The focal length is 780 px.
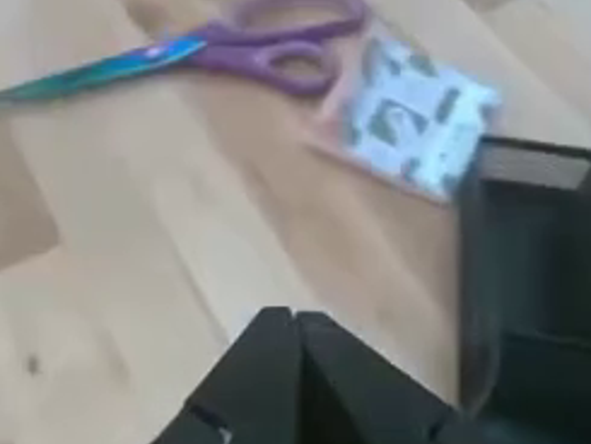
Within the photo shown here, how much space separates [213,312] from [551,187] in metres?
0.170

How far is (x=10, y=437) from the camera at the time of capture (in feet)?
0.990

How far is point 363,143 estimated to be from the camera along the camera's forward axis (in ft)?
1.270

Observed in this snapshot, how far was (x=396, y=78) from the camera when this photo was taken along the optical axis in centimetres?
40.6

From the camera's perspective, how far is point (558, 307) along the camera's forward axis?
1.162 ft

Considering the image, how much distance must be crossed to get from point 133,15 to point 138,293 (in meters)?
0.178

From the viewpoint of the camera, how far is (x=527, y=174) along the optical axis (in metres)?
0.376

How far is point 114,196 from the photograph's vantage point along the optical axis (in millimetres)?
368

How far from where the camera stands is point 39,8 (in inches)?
17.05

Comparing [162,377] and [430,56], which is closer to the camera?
[162,377]

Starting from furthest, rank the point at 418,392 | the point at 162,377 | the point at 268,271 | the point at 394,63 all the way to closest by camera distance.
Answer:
the point at 394,63
the point at 268,271
the point at 162,377
the point at 418,392

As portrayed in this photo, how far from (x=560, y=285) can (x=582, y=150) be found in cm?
6.2

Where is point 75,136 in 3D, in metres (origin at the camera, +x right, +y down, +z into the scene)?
(-0.111, -0.043, 0.385)

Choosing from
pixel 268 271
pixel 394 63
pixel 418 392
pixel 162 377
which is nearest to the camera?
pixel 418 392

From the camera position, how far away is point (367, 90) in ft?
1.320

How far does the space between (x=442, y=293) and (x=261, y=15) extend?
192 millimetres

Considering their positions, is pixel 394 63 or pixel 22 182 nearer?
pixel 22 182

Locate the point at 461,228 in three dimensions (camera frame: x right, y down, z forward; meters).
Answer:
(0.075, 0.003, 0.370)

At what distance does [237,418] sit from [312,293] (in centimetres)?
27.8

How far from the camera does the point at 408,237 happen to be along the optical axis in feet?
1.211

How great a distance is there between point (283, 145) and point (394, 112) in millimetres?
58

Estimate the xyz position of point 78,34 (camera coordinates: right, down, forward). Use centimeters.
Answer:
(-12.1, -10.4, 42.5)

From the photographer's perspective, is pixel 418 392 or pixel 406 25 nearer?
pixel 418 392
